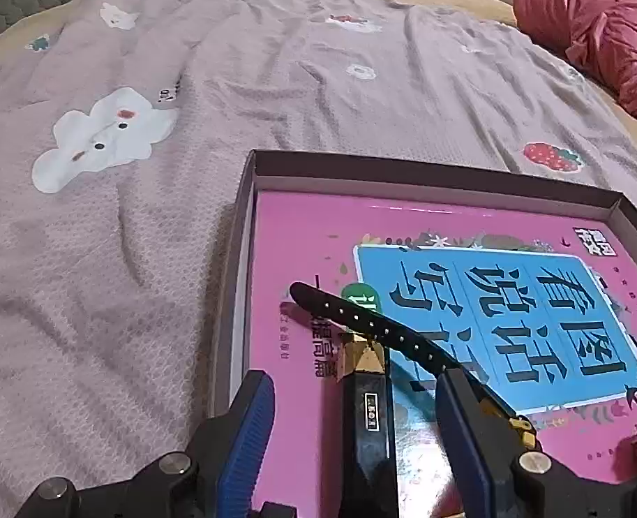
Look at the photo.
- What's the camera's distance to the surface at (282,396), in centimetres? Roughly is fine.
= 17
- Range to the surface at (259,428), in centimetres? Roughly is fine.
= 10
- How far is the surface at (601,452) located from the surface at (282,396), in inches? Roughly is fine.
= 6
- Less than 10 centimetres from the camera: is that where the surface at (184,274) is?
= nope
